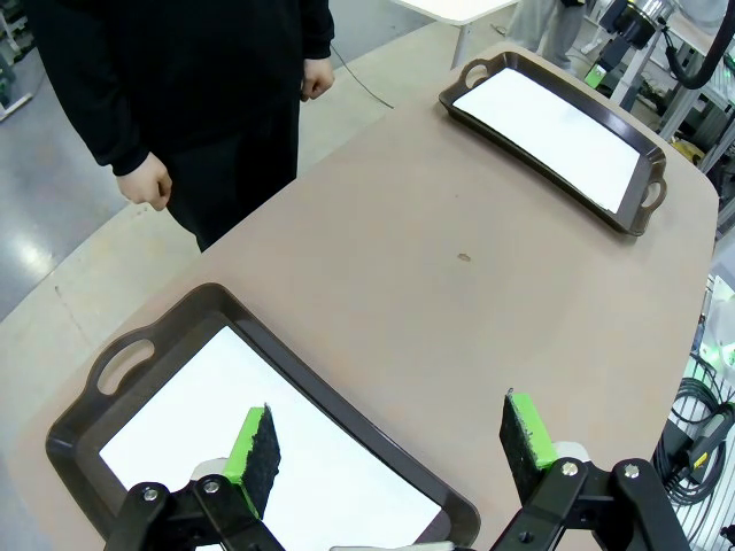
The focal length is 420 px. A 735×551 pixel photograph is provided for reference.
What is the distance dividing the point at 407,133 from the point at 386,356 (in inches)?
13.80

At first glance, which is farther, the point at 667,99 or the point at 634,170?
the point at 667,99

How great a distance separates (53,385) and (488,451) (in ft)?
5.11

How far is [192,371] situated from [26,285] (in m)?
1.64

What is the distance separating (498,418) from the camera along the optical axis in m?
0.42

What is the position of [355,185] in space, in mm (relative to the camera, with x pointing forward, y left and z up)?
(551, 15, 129)

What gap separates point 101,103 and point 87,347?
1210 mm

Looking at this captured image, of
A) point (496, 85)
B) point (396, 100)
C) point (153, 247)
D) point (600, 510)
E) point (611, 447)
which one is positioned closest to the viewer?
point (600, 510)

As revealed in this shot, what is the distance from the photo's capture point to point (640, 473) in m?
0.08

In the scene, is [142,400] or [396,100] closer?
[142,400]

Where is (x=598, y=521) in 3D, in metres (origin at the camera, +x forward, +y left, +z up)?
(0.085, -0.062, -0.065)

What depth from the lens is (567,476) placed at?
0.09 metres

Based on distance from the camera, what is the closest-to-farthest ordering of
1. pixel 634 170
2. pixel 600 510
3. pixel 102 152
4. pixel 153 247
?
pixel 600 510
pixel 102 152
pixel 634 170
pixel 153 247

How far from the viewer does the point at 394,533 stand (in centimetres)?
35.2

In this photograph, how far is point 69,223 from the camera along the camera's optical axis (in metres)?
1.55

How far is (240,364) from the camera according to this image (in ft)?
1.38

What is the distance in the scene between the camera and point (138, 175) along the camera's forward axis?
1.761 feet

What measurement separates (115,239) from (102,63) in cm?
133.0

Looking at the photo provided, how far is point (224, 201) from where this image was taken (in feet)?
2.47

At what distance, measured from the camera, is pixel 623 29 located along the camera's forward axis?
487 mm

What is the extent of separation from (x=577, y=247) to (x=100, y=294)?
1.60 meters

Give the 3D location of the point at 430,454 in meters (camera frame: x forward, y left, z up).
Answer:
(0.397, -0.065, -0.178)

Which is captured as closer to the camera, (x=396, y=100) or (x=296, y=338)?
(x=296, y=338)
